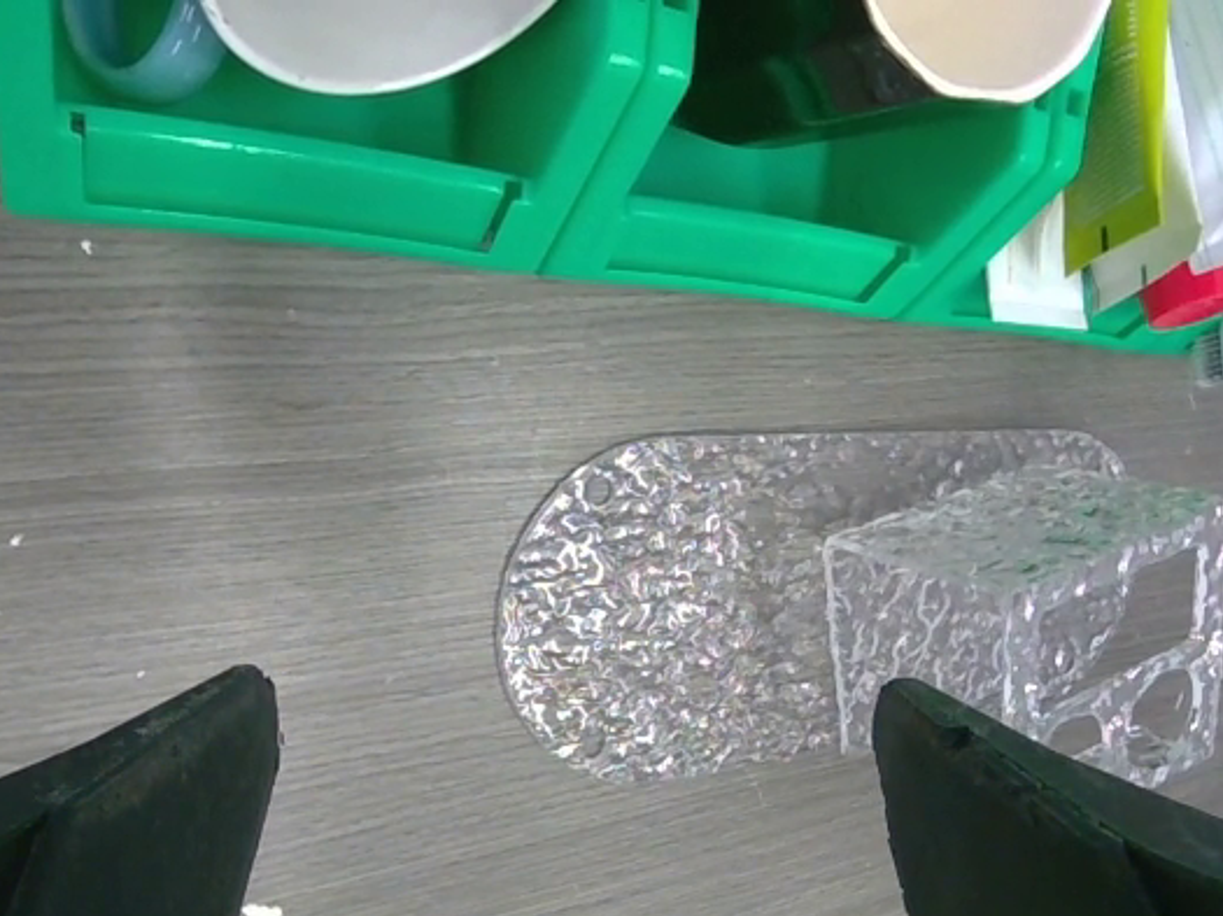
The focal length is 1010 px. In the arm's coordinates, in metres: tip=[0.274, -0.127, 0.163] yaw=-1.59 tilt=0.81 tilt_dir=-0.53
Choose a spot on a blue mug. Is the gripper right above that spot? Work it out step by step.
Blue mug: pixel (166, 75)
Spot straight below the gripper: (332, 539)
Error right in the image: about -0.039 m
Error up in the image: about 0.106 m
Image right, in the arm's axes = (cos(yaw), sin(yaw)) = (cos(-1.59), sin(-1.59)) = (-0.019, -1.000)
Image up, in the arm's axes = (-sin(yaw), cos(yaw)) = (1.000, -0.019)
Move = error right * image right + error up * image up = -0.039 * (-0.019, -1.000) + 0.106 * (1.000, -0.019) = (0.107, 0.037) m
New position = tip + move = (0.274, -0.127) + (0.107, 0.037) = (0.381, -0.090) m
Length of the move = sqrt(0.107^2 + 0.037^2) = 0.113 m
Lined up (within 0.02 m)? 0.113 >= 0.02, so no
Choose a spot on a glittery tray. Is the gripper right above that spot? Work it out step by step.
Glittery tray: pixel (667, 674)
Spot straight below the gripper: (332, 539)
Error right in the image: about 0.110 m
Error up in the image: about -0.054 m
Image right, in the arm's axes = (cos(yaw), sin(yaw)) = (cos(-1.59), sin(-1.59)) = (-0.019, -1.000)
Image up, in the arm's axes = (-sin(yaw), cos(yaw)) = (1.000, -0.019)
Move = error right * image right + error up * image up = 0.110 * (-0.019, -1.000) + (-0.054) * (1.000, -0.019) = (-0.056, -0.109) m
New position = tip + move = (0.274, -0.127) + (-0.056, -0.109) = (0.218, -0.236) m
Length of the move = sqrt((-0.056)^2 + (-0.109)^2) = 0.123 m
Lined up (within 0.02 m)? 0.123 >= 0.02, so no
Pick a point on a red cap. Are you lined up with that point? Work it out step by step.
Red cap: pixel (1189, 297)
Spot straight below the gripper: (332, 539)
Error right in the image: about 0.255 m
Error up in the image: about 0.070 m
Image right, in the arm's axes = (cos(yaw), sin(yaw)) = (cos(-1.59), sin(-1.59)) = (-0.019, -1.000)
Image up, in the arm's axes = (-sin(yaw), cos(yaw)) = (1.000, -0.019)
Move = error right * image right + error up * image up = 0.255 * (-0.019, -1.000) + 0.070 * (1.000, -0.019) = (0.065, -0.256) m
New position = tip + move = (0.274, -0.127) + (0.065, -0.256) = (0.339, -0.383) m
Length of the move = sqrt(0.065^2 + (-0.256)^2) = 0.264 m
Lined up (within 0.02 m)? 0.264 >= 0.02, so no
